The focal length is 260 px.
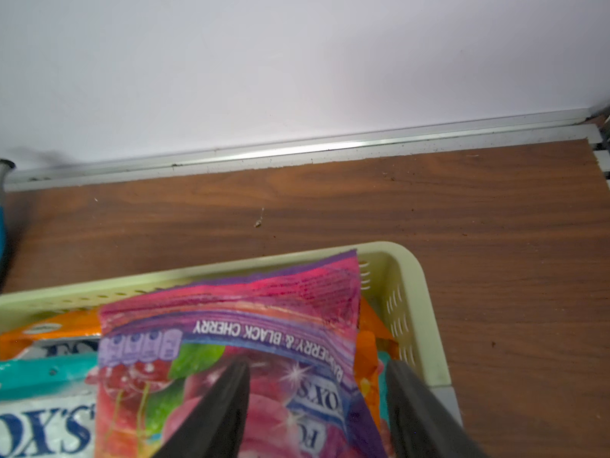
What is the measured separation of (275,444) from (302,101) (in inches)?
9.33

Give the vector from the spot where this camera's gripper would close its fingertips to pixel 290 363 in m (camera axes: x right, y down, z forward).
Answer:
(-0.007, 0.001, 0.012)

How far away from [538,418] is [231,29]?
322 mm

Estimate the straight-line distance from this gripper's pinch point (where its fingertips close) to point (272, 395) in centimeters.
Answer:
1.9

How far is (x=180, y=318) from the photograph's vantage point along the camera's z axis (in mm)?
115

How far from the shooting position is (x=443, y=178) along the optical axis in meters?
0.25

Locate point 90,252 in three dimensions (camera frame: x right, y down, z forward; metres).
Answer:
(-0.252, 0.025, 0.300)

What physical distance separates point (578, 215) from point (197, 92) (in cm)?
34.3

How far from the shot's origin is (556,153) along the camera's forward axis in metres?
0.24

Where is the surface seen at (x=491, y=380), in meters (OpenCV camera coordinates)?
(0.126, 0.096, 0.172)

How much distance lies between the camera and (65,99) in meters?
0.25

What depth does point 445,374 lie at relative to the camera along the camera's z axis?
11.1 centimetres

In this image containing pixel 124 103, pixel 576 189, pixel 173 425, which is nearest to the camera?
pixel 173 425

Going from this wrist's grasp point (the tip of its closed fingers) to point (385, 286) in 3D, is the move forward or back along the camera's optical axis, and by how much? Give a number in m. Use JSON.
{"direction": "forward", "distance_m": 0.065}

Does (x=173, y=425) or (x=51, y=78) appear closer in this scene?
(x=173, y=425)

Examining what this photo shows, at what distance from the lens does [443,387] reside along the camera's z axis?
0.357 feet

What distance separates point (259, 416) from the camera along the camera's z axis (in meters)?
0.10

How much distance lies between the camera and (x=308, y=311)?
119 millimetres

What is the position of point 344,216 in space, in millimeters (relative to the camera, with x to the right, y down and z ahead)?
(40, -11, 254)

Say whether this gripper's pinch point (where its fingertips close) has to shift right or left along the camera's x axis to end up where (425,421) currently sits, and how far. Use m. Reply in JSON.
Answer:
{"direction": "right", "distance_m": 0.030}

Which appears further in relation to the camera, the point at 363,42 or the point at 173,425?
the point at 363,42

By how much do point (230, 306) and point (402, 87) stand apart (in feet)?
0.71

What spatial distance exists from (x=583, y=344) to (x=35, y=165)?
589 millimetres

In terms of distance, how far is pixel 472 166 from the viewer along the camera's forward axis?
0.818ft

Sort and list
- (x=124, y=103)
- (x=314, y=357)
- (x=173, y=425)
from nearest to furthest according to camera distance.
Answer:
1. (x=173, y=425)
2. (x=314, y=357)
3. (x=124, y=103)

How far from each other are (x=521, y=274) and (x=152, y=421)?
251mm

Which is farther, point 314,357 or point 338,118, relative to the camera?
point 338,118
